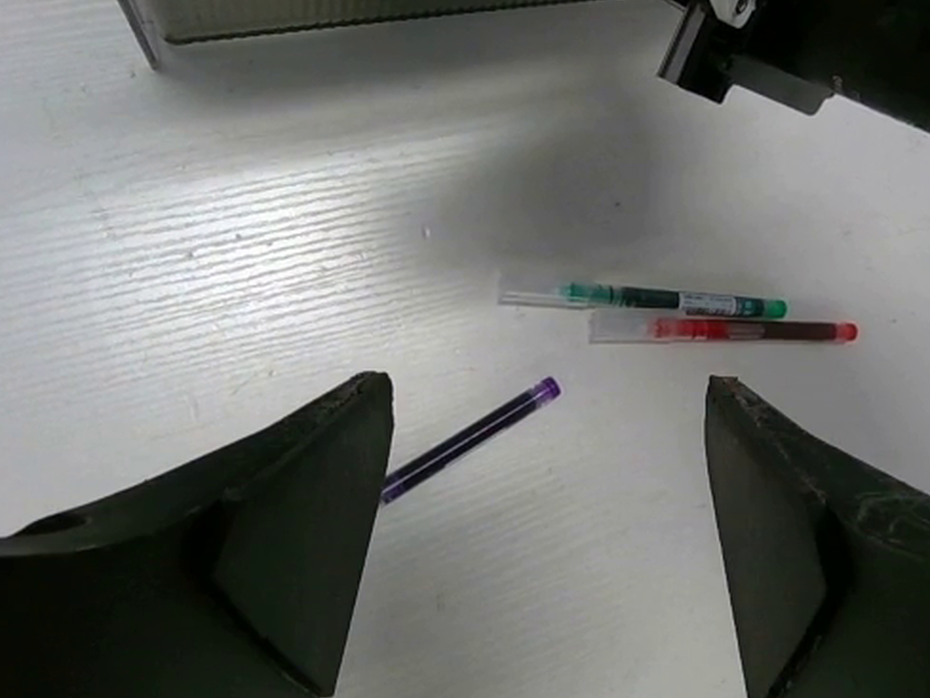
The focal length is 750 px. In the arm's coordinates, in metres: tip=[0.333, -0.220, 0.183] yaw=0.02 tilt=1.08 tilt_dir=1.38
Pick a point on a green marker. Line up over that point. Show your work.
Green marker: pixel (523, 291)
Going straight down, the gripper lands at: (412, 410)
Gap right in the image ≈ 0.046 m
Gap up in the image ≈ 0.052 m
Image right, in the arm's axes = (cos(yaw), sin(yaw)) = (cos(0.02), sin(0.02)) = (1.000, 0.020)
Image up, in the arm's axes = (-sin(yaw), cos(yaw)) = (-0.020, 1.000)
Move = gap right * image right + gap up * image up = 0.046 * (1.000, 0.020) + 0.052 * (-0.020, 1.000) = (0.045, 0.053) m
Goal = tip + move = (0.333, -0.220) + (0.045, 0.053) = (0.378, -0.167) m
Length of the move = sqrt(0.045^2 + 0.053^2) = 0.070 m
Lined up before the move (within 0.02 m)? 0.070 >= 0.02, so no
